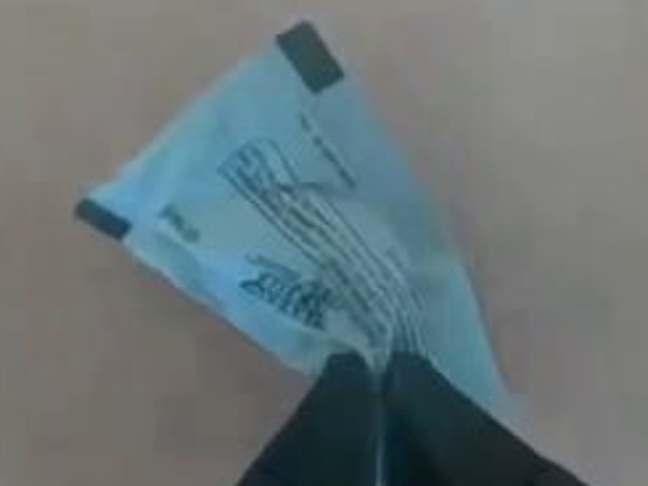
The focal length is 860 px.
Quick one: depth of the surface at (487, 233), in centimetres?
The range from the camera to the surface at (487, 233) is 11.6 centimetres.
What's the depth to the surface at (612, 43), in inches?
The range from the camera to the surface at (612, 43) is 4.5 inches.
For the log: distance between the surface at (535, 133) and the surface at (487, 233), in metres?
The vector from the surface at (535, 133) to the surface at (487, 233) has a length of 0.014 metres.
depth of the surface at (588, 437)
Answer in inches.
The surface at (588, 437) has a depth from the camera of 4.7 inches.
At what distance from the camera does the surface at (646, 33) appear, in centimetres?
The estimated depth of the surface at (646, 33) from the camera is 11.5 centimetres.
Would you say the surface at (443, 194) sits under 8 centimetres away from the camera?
No
